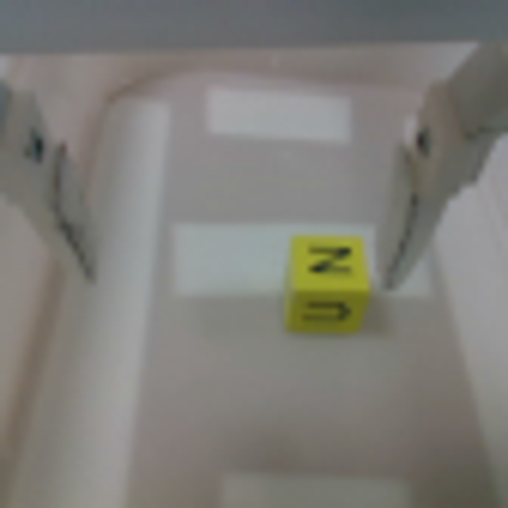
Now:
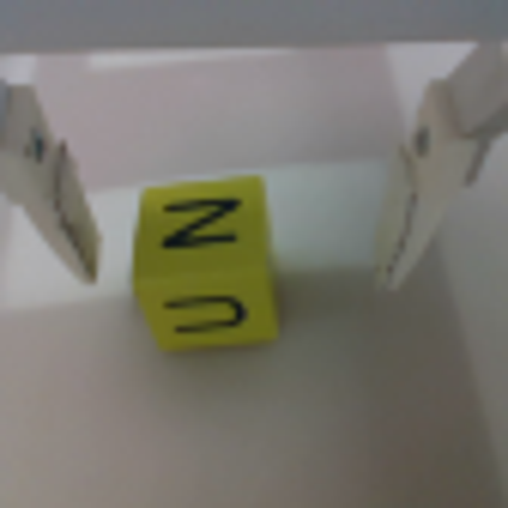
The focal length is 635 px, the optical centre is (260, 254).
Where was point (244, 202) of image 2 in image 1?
[353, 251]
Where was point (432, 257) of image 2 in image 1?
[441, 293]
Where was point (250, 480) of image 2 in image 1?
[344, 407]
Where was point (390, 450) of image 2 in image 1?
[419, 398]
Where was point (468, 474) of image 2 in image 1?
[461, 414]
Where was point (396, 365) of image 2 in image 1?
[422, 354]
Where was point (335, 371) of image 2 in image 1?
[388, 354]
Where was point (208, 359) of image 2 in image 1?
[313, 339]
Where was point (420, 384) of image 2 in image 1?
[435, 365]
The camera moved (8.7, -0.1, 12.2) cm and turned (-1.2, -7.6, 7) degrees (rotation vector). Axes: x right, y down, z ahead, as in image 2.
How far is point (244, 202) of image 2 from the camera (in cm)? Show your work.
In image 1: (353, 251)
Lens distortion: small
Corrected for the turn = (353, 251) rotated by (1.2, 7.6, -7) degrees = (439, 221)
Parallax in x = 439 - 244 = 195 px
Pixels from centre = 439 - 260 = 179 px
Depth = (focal length * move right - pixels from centre * move ahead) / parallax = (635 * 8.7 - 179 * 12.2) / 195 = (5524.5 - 2183.8) / 195 = 3340.7 / 195 = 17.1 cm
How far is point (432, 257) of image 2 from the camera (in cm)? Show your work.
In image 1: (441, 293)
Lens distortion: small
Corrected for the turn = (441, 293) rotated by (1.2, 7.6, -7) degrees = (539, 253)
Parallax in x = 539 - 432 = 107 px
Pixels from centre = 539 - 260 = 279 px
Depth = (focal length * move right - pixels from centre * move ahead) / parallax = (635 * 8.7 - 279 * 12.2) / 107 = (5524.5 - 3403.8) / 107 = 2120.7 / 107 = 19.8 cm
